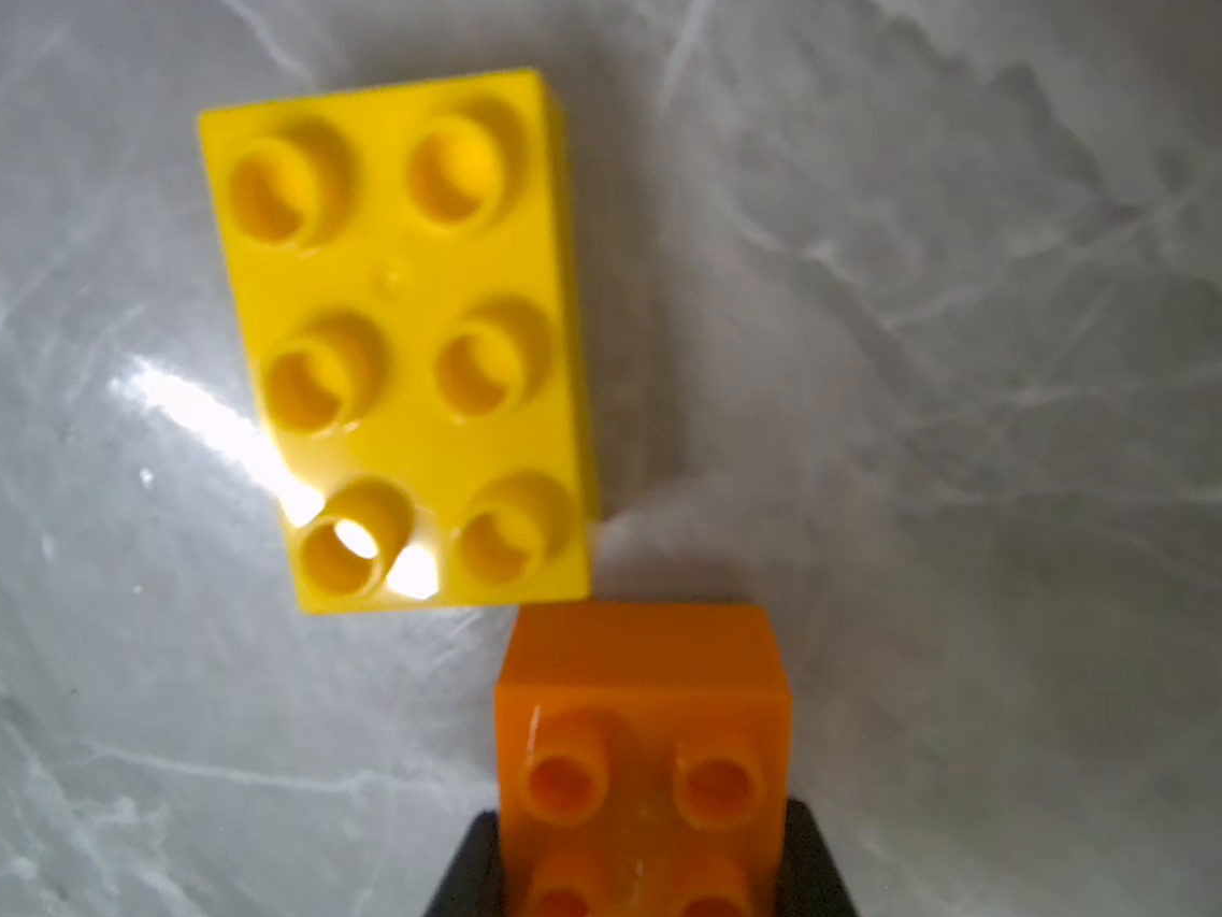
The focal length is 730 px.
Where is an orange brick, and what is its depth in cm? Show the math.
Pixel: (643, 695)
Edges: (501, 833), (781, 838)
Apparent size = √((781 − 501)² + (838 − 833)²) = 280 px
Physical size ≈ 3.1 cm
Distance from the camera = focal length × physical size / apparent size = 730 × 3.1 / 280 = 8.1 cm
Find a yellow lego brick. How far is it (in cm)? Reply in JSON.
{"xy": [392, 197], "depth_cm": 6.6}
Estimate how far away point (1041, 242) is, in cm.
8.2
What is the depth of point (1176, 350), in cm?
8.4
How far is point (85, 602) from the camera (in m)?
0.10
